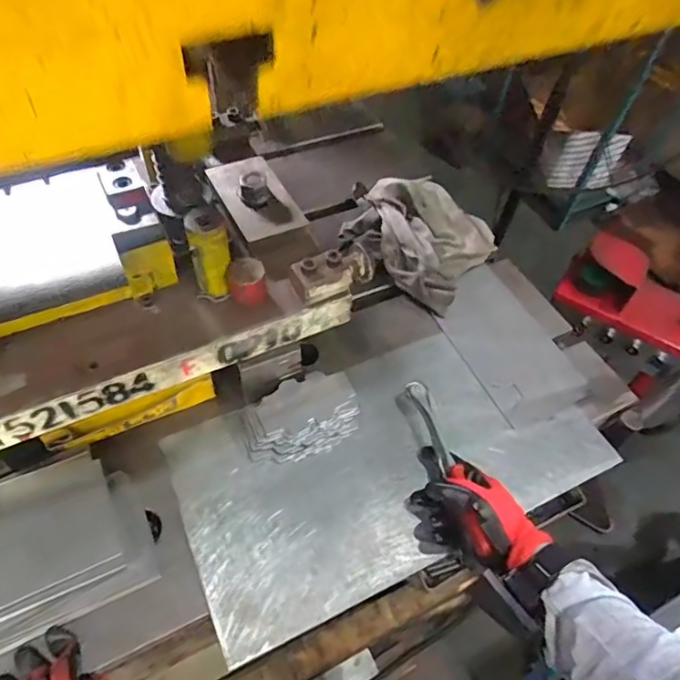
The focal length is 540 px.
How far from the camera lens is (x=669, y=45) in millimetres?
1895

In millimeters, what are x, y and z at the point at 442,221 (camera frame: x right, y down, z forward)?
(164, -189, 858)

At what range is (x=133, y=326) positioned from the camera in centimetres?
58.6

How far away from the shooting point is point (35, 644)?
19.77 inches

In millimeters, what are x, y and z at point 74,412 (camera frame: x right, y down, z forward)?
(-270, 74, 545)

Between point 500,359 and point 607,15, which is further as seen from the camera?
point 500,359

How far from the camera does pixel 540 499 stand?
627 mm

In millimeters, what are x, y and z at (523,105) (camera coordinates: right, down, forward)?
(781, -998, 2276)

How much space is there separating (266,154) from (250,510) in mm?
668

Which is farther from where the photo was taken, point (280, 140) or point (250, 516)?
point (280, 140)

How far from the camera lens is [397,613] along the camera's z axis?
1.235 metres

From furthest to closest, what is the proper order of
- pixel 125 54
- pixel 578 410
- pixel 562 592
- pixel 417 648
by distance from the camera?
pixel 417 648
pixel 578 410
pixel 562 592
pixel 125 54

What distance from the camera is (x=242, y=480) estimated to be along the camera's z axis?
61.7 cm

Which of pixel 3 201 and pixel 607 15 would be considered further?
pixel 3 201

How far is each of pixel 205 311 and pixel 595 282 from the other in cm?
87.6

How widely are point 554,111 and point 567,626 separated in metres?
1.390

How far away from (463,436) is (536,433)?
97 millimetres

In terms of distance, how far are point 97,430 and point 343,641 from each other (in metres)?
0.861

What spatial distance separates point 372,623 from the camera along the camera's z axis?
4.005ft

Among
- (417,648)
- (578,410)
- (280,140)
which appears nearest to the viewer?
(578,410)

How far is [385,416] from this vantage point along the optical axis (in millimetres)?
676

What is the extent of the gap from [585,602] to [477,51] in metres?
0.430

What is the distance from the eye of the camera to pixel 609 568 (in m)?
1.724
